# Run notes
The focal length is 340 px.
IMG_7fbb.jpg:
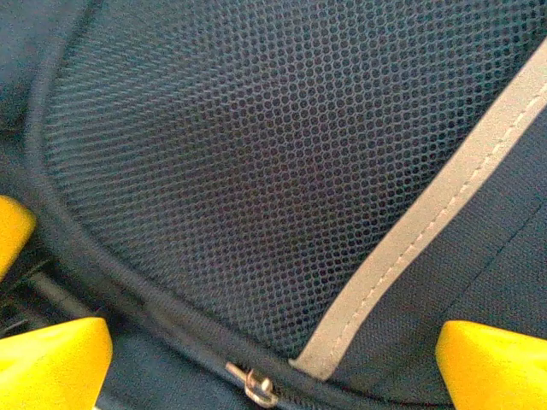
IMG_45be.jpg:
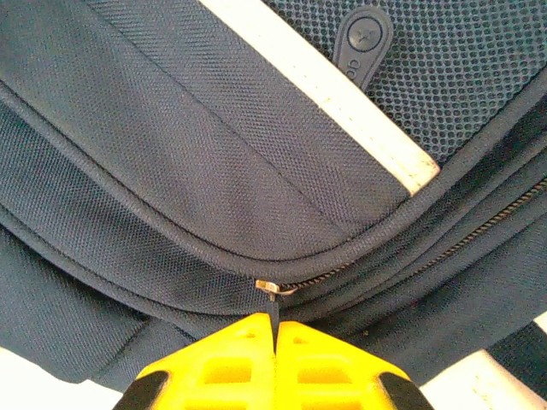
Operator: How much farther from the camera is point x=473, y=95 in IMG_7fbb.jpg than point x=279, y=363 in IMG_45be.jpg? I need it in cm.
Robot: 2.3 cm
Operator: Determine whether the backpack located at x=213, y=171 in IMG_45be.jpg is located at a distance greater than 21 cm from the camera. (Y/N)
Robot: N
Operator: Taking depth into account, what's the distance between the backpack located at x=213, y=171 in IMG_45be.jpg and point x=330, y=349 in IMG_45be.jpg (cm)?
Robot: 5.2 cm
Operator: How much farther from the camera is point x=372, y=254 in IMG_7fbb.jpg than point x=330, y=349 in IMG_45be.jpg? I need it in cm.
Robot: 2.4 cm
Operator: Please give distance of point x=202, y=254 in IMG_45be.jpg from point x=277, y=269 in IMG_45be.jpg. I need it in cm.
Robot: 2.1 cm
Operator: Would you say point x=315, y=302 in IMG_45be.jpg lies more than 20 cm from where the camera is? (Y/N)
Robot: N
